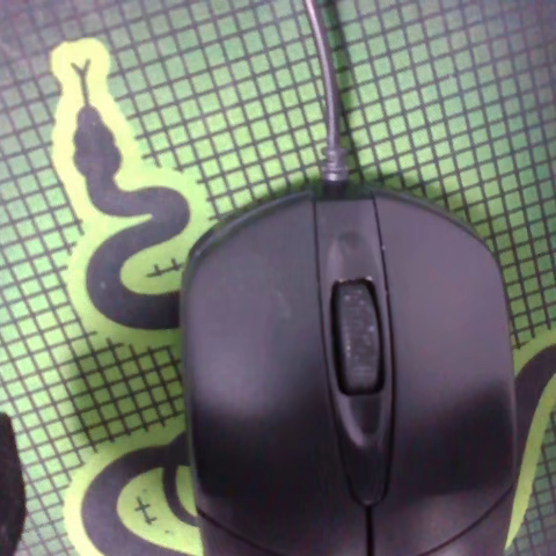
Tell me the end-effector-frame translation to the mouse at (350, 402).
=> right by 0.8 cm, up by 1.1 cm and back by 0.1 cm
